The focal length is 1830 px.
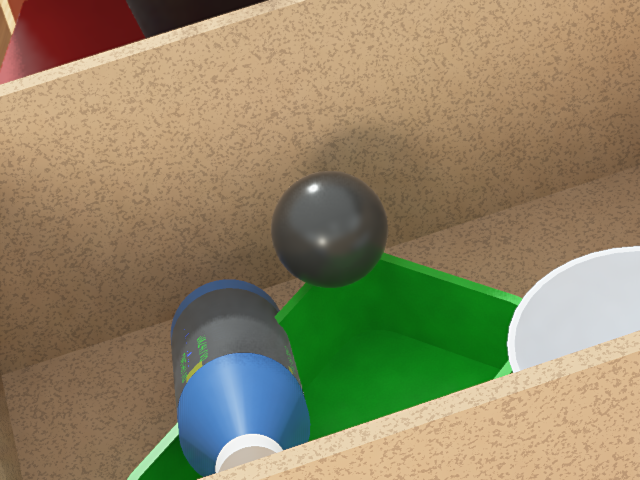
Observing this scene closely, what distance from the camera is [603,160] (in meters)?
0.998

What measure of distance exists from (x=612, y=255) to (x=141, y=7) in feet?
1.199

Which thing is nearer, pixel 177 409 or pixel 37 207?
pixel 177 409

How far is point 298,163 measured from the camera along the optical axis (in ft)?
3.094

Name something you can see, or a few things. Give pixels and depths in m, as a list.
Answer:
- ball [329,229]: 0.859 m

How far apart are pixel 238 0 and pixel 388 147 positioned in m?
0.160

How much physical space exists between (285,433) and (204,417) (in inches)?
1.40

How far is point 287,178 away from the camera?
947 mm

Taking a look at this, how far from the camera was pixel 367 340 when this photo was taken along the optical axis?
3.077 ft

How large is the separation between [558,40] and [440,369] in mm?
180

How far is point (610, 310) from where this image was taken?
848 mm

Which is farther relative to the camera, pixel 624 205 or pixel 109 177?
pixel 624 205

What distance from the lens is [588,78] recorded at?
961mm

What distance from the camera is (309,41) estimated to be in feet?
2.953

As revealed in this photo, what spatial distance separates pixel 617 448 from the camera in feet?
2.289

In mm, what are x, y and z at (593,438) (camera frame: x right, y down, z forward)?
(103, 75, 691)

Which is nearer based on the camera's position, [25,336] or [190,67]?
[190,67]

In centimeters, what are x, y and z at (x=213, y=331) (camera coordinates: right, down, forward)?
(-4.9, 4.2, 84.6)
